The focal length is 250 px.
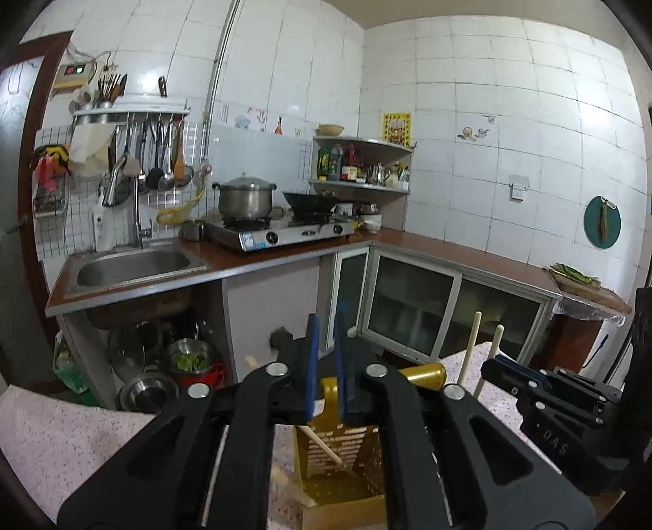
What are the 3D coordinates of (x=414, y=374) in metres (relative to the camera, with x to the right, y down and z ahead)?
(0.073, 0.093, 0.183)

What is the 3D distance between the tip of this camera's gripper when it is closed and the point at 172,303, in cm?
81.6

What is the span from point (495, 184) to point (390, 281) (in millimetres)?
1008

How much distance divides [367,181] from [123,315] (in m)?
1.669

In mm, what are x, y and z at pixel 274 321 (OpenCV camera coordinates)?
(-235, 280, 1122)

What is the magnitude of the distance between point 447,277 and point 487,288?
0.764ft

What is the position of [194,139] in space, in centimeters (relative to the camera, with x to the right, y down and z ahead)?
(-67.3, -62.1, 105.6)

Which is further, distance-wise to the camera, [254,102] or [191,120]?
[254,102]

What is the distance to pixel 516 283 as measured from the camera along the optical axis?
941mm

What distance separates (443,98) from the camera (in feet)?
4.808

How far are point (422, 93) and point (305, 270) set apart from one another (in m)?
1.653

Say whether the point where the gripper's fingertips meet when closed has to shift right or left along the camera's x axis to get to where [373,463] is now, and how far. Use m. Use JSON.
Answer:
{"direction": "right", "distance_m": 0.047}

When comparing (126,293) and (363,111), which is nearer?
(126,293)

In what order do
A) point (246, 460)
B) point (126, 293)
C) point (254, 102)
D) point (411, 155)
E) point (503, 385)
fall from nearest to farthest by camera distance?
point (246, 460), point (503, 385), point (126, 293), point (254, 102), point (411, 155)

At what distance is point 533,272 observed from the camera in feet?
3.697

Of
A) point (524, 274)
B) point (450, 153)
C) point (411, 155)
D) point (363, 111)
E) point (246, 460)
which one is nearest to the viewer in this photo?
point (246, 460)

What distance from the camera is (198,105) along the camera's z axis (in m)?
1.014

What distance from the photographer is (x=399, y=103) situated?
67.46 inches

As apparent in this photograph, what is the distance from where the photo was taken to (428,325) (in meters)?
1.316

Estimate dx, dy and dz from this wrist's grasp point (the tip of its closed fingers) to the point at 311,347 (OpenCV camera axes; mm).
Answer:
(-5, -2, -39)

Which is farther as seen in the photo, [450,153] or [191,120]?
[450,153]

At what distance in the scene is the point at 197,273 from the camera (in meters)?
0.725

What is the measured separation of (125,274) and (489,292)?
5.172 feet

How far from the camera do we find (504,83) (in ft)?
3.645

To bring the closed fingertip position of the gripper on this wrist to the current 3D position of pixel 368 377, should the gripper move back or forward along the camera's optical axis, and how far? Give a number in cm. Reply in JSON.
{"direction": "back", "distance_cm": 5.7}

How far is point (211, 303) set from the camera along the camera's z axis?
88.1 cm

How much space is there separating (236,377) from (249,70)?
166.0 cm
